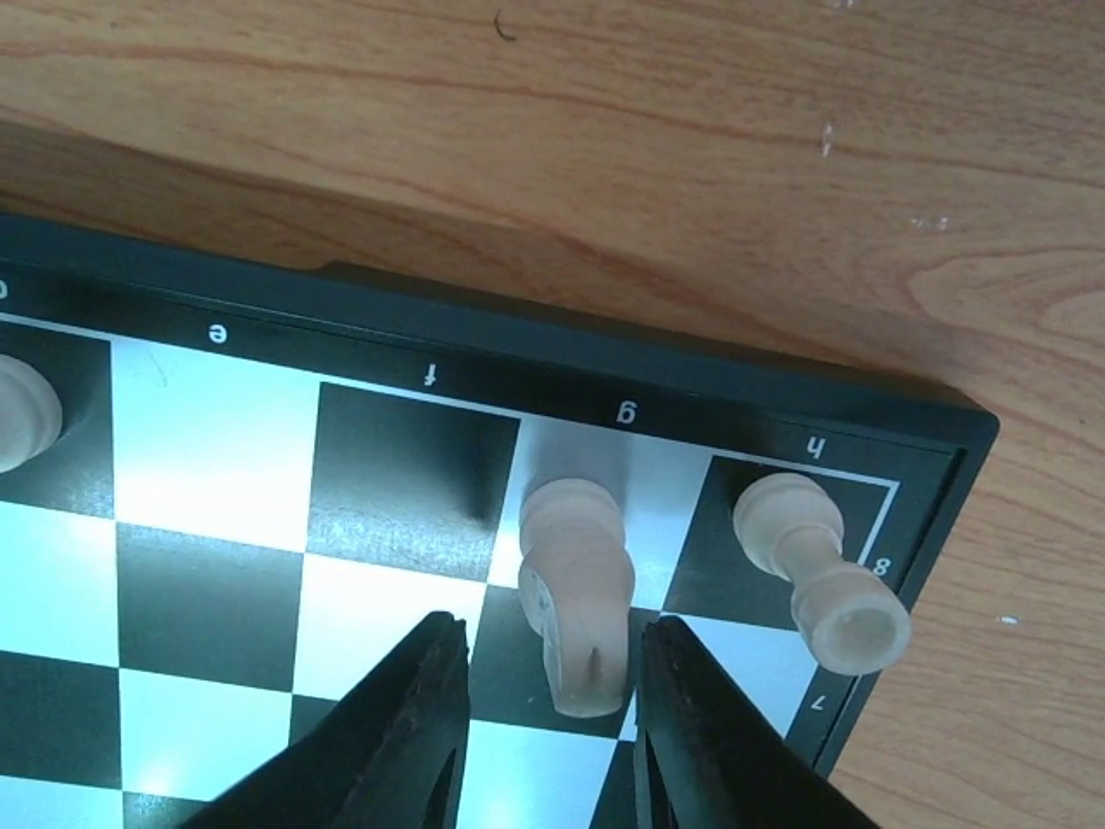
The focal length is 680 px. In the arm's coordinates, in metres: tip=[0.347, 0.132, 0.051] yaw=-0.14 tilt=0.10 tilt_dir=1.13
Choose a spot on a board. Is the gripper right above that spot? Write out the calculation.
Board: at (294, 467)
Where the gripper would land: (560, 653)
Gap right in the image ≈ -0.043 m
Gap up in the image ≈ 0.019 m
Image right, in the arm's axes = (cos(yaw), sin(yaw)) = (cos(-0.14), sin(-0.14)) = (0.990, -0.140)
Image up, in the arm's axes = (-sin(yaw), cos(yaw)) = (0.140, 0.990)
Move = gap right * image right + gap up * image up = -0.043 * (0.990, -0.140) + 0.019 * (0.140, 0.990) = (-0.040, 0.025) m
New position = tip + move = (0.347, 0.132) + (-0.040, 0.025) = (0.307, 0.157) m
Distance to move = sqrt((-0.040)^2 + 0.025^2) = 0.047 m
Lined up (within 0.02 m)? 0.047 >= 0.02, so no
